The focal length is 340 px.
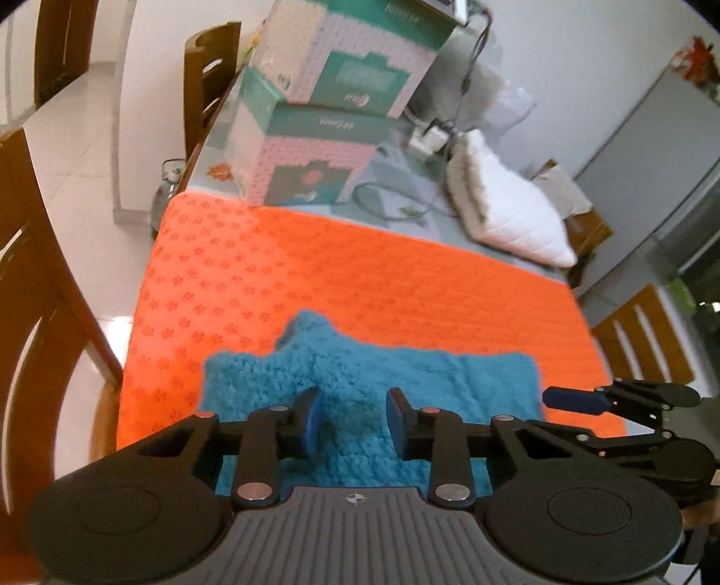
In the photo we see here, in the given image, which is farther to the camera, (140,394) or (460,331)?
(460,331)

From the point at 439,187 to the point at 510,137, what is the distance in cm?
77.9

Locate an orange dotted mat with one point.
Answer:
(315, 270)

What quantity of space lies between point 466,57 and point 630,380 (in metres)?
0.86

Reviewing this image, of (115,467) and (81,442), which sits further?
(81,442)

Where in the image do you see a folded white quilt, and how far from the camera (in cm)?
(509, 207), 57.4 cm

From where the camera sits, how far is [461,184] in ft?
2.00

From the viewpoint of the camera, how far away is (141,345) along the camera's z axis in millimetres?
249

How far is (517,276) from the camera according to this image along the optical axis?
0.60 m

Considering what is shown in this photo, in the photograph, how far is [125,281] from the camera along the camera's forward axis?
1033 mm

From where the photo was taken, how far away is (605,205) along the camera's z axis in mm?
1136

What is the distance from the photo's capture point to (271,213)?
0.40 metres

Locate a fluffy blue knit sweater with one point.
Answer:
(450,383)

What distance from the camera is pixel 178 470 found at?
6.4 cm

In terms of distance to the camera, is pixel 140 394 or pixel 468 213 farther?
pixel 468 213

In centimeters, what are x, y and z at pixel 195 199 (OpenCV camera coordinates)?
(-19.3, -14.0, 35.8)

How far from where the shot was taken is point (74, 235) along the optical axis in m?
1.01

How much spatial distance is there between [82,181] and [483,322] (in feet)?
5.85

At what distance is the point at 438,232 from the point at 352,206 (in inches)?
6.35

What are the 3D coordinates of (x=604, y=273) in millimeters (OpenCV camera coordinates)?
(1073, -181, 1165)

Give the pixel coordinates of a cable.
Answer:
(355,196)
